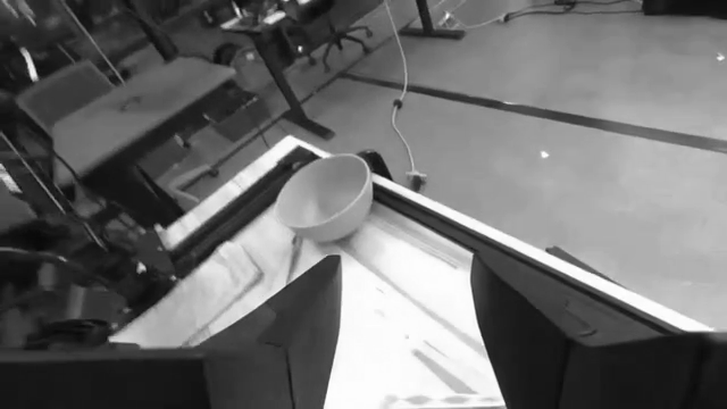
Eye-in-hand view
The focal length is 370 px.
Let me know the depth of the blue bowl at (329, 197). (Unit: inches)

23.9 inches

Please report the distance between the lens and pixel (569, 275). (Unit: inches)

15.1 inches

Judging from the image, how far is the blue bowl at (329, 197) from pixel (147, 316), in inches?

13.4 inches

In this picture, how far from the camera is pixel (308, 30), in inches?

141.0 inches

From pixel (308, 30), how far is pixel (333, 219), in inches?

140.8 inches

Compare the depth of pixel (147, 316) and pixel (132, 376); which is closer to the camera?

pixel (132, 376)

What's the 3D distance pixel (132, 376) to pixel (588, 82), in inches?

94.3 inches

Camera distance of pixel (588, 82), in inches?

78.3 inches

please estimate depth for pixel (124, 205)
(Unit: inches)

34.9 inches

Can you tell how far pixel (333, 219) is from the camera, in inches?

19.5 inches

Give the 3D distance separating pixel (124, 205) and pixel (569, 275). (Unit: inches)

37.4 inches

